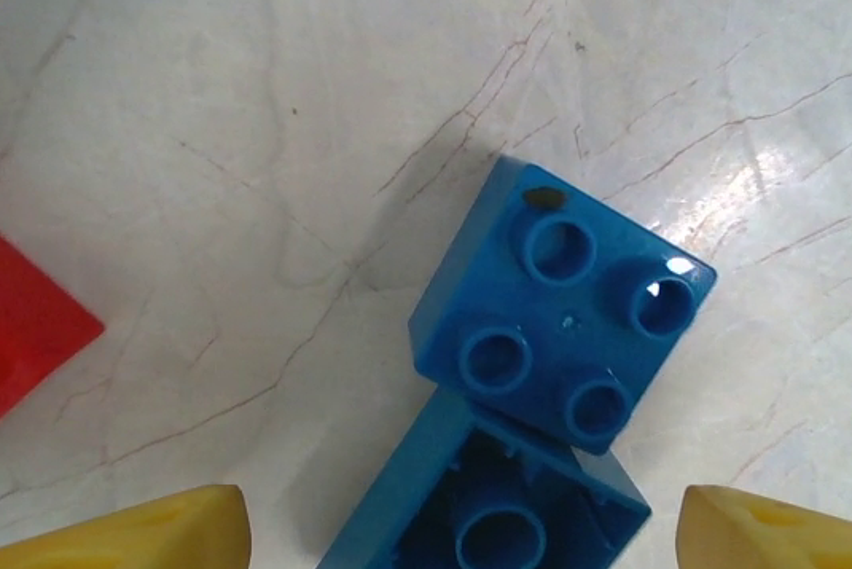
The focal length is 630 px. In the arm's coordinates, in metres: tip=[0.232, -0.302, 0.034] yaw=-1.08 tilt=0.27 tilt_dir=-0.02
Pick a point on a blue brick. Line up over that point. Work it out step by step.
Blue brick: at (488, 526)
Spot straight below the gripper: (464, 519)
Offset right in the image ~ 0.002 m
Offset up in the image ~ 0.002 m
Image right, in the arm's axes = (cos(yaw), sin(yaw)) = (cos(-1.08), sin(-1.08)) = (0.471, -0.882)
Image up, in the arm's axes = (-sin(yaw), cos(yaw)) = (0.882, 0.471)
Move = offset right * image right + offset up * image up = 0.002 * (0.471, -0.882) + 0.002 * (0.882, 0.471) = (0.003, -0.001) m
Goal = tip + move = (0.232, -0.302) + (0.003, -0.001) = (0.235, -0.303) m
Distance to move = sqrt(0.003**2 + (-0.001)**2) = 0.003 m
Already lined up (within 0.02 m)? 0.003 < 0.02, so yes
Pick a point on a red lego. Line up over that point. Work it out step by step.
Red lego: at (24, 327)
Spot straight below the gripper: (464, 519)
Offset right in the image ~ -0.058 m
Offset up in the image ~ 0.032 m
Image right, in the arm's axes = (cos(yaw), sin(yaw)) = (cos(-1.08), sin(-1.08)) = (0.471, -0.882)
Image up, in the arm's axes = (-sin(yaw), cos(yaw)) = (0.882, 0.471)
Move = offset right * image right + offset up * image up = -0.058 * (0.471, -0.882) + 0.032 * (0.882, 0.471) = (0.001, 0.066) m
Goal = tip + move = (0.232, -0.302) + (0.001, 0.066) = (0.233, -0.236) m
Distance to move = sqrt(0.001**2 + 0.066**2) = 0.066 m
Already lined up (within 0.02 m)? 0.066 >= 0.02, so no
